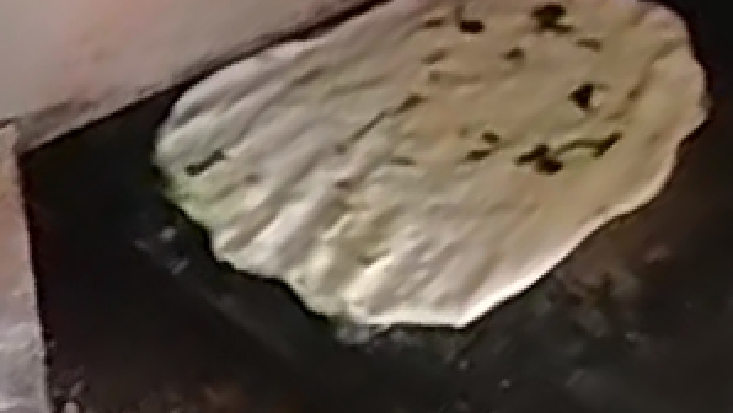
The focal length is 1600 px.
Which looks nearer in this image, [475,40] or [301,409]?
[301,409]

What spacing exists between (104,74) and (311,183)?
151mm

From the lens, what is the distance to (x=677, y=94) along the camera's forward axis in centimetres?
75.1

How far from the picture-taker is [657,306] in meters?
0.668

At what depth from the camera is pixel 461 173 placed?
70.4 cm

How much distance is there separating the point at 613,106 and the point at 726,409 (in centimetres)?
16.8

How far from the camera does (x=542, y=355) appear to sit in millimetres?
636

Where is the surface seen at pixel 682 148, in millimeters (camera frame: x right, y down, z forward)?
(141, -26, 726)

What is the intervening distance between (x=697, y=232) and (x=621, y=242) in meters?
0.034

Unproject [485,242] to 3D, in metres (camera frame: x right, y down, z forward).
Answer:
(0.050, 0.015, 0.677)

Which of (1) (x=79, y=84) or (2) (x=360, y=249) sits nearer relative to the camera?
(1) (x=79, y=84)

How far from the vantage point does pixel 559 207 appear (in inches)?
27.48

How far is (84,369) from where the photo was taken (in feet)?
2.314

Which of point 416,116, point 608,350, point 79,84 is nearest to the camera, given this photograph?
point 79,84

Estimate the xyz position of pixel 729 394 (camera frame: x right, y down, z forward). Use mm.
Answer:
(145, 76, 646)

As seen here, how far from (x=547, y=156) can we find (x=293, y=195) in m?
0.120

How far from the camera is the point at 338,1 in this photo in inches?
24.34

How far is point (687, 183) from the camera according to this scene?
709mm

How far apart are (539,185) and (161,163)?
0.541 ft

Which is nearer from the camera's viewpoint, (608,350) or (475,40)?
(608,350)

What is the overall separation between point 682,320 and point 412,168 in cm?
13.3

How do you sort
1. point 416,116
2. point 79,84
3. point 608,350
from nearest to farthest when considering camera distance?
point 79,84 < point 608,350 < point 416,116

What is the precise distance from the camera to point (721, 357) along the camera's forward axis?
65.7cm
